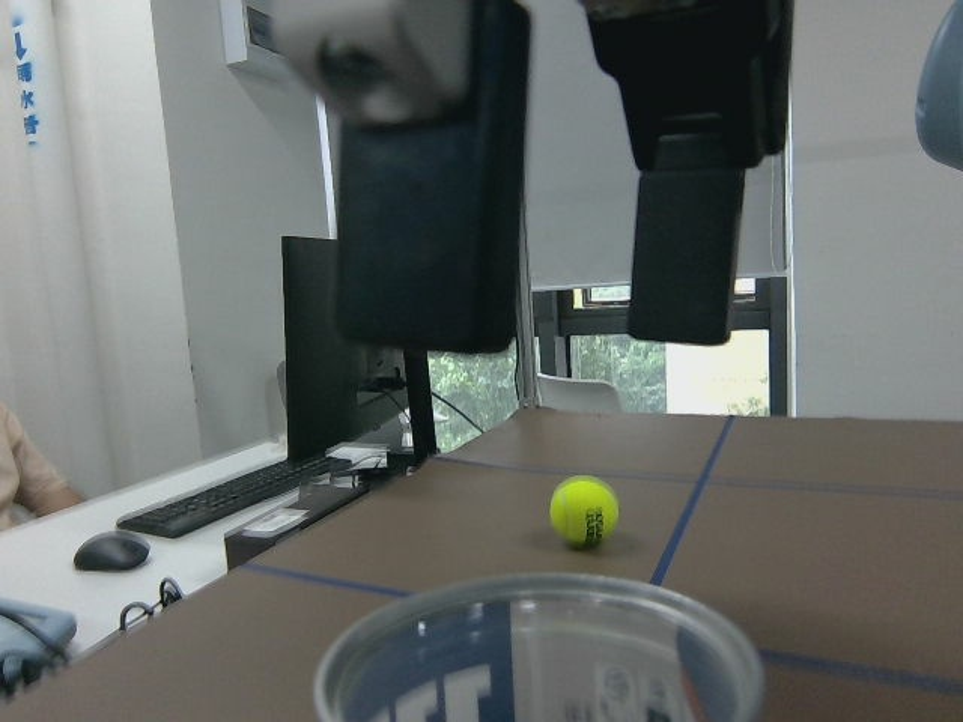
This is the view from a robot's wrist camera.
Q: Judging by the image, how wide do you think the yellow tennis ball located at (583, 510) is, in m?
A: approximately 0.068m
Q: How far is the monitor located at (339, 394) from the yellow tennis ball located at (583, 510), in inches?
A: approximately 19.9in
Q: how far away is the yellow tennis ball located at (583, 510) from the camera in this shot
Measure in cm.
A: approximately 69.1cm
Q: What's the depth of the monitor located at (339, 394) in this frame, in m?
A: approximately 1.072m
